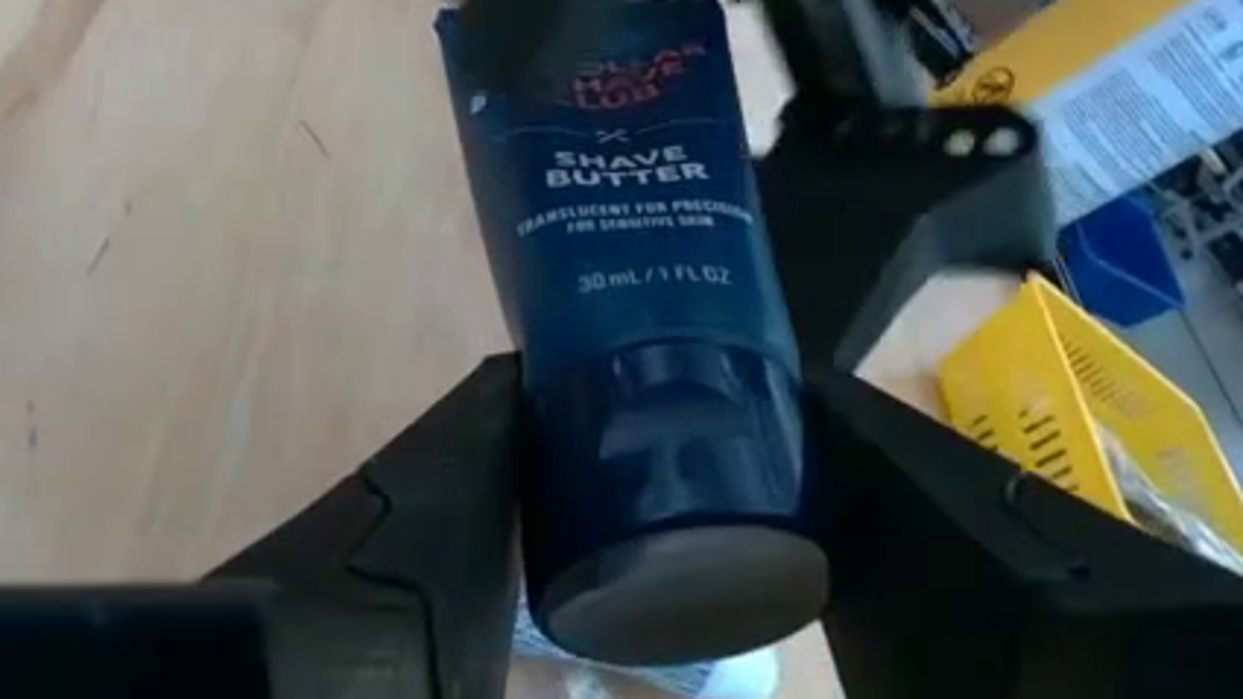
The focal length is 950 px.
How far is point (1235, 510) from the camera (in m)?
0.411
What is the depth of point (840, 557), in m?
0.087
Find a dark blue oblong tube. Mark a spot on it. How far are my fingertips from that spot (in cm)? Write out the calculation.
Where the fingertips would meet: pixel (651, 396), depth ~ 10.9 cm
Dark blue oblong tube: pixel (674, 557), depth ~ 8.1 cm
Ahead = object depth - fingertip depth = 8.1 - 10.9 = -2.8 cm
Right of the fingertips ~ -0.1 cm
Down from the fingertips ~ 0.9 cm
Distance = sqrt(ahead**2 + right**2 + down**2) = sqrt((-2.8)**2 + (-0.1)**2 + 0.9**2) = 2.9 cm
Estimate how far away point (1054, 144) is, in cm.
48.8
